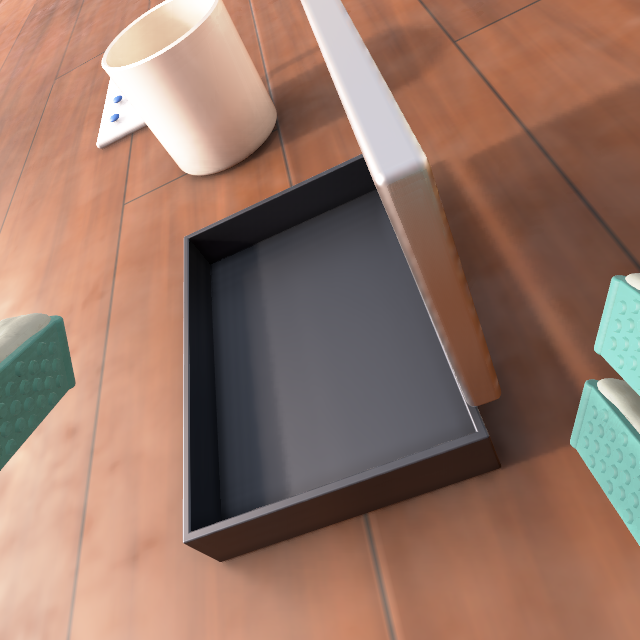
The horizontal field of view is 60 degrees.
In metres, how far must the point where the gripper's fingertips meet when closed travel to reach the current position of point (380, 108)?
0.064

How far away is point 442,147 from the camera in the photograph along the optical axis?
358 millimetres

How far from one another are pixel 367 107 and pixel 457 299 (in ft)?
0.188

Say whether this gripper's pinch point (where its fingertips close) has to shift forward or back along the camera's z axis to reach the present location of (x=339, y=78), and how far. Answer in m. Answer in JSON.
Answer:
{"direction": "forward", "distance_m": 0.028}

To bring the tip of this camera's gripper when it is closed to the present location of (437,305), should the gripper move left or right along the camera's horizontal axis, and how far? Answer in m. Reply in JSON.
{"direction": "right", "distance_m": 0.031}

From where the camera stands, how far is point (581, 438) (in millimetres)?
131

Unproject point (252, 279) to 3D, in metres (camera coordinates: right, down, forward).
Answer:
(-0.042, -0.025, 0.349)

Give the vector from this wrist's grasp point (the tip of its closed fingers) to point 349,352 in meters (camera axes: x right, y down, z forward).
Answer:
(0.013, 0.008, 0.154)

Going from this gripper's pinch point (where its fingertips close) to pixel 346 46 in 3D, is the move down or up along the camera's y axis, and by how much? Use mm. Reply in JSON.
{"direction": "up", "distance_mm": 90}

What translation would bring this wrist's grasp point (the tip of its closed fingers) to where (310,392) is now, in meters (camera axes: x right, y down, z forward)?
(-0.007, 0.028, 0.149)

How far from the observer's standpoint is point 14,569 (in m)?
0.293

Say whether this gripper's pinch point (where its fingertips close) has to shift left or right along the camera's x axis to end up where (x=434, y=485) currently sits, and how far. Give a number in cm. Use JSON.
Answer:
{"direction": "right", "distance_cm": 4.4}

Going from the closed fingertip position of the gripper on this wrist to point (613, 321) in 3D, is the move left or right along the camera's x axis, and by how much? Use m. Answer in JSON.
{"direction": "right", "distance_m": 0.060}

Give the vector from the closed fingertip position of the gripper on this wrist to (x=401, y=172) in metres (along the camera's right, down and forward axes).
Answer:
(0.016, -0.041, -0.006)

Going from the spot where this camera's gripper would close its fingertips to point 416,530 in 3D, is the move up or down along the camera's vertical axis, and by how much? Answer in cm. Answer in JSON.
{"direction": "down", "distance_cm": 7.6}

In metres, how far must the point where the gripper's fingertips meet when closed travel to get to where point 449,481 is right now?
0.121

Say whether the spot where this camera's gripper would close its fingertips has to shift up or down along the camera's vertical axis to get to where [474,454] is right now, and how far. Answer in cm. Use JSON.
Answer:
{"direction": "down", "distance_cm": 4.2}

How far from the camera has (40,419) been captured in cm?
11.9
